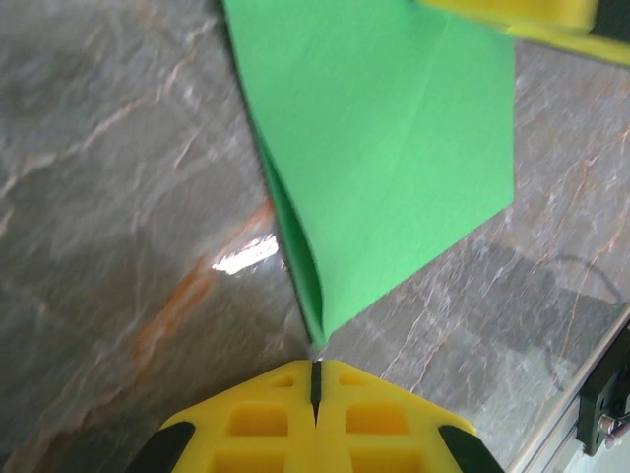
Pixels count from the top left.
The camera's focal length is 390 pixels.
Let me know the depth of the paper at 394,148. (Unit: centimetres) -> Maybe 10 centimetres.
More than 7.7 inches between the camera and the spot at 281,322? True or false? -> false
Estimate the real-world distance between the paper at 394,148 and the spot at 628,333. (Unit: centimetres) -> About 32 centimetres, straight-line.
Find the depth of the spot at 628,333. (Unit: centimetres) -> It's roughly 30 centimetres from the lens.
